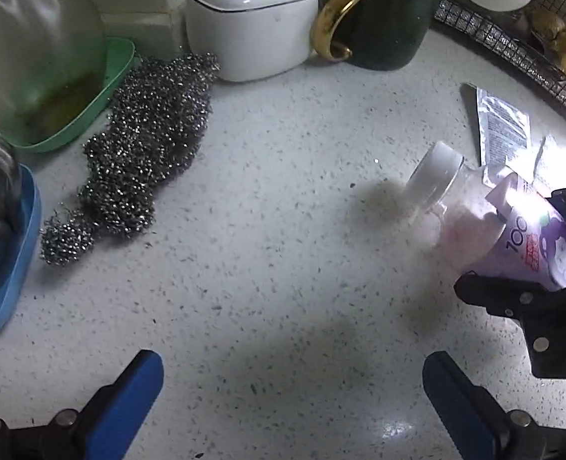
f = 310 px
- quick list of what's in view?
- steel wool scourers, bottle with purple label, white pot or mug, dark green mug, foil packet, green and blue plastic containers, gripper parts
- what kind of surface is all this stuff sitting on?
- It's all on a pale, speckled countertop.
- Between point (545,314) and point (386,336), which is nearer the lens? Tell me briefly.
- Point (545,314) is nearer the lens.
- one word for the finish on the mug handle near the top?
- Shiny
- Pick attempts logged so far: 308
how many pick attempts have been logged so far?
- 308 pick attempts have been logged so far.
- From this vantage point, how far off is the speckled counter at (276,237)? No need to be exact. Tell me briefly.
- Depth: 0.16 metres.
